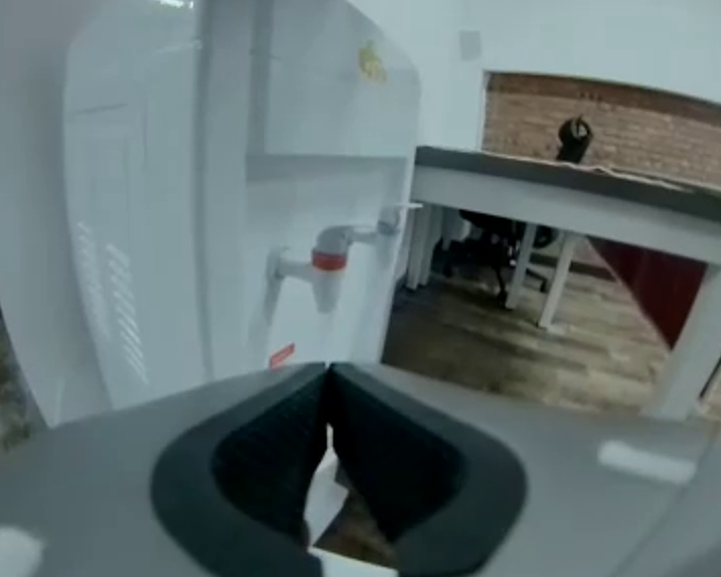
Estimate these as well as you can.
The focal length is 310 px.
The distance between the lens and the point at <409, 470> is 8 centimetres.
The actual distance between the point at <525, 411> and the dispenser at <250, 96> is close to 15 centimetres.
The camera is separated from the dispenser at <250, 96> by 11 centimetres.
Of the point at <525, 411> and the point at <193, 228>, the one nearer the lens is the point at <525, 411>.
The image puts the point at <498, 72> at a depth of 171 centimetres.
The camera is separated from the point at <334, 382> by 11 centimetres.
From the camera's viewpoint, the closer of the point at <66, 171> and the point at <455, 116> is the point at <66, 171>.
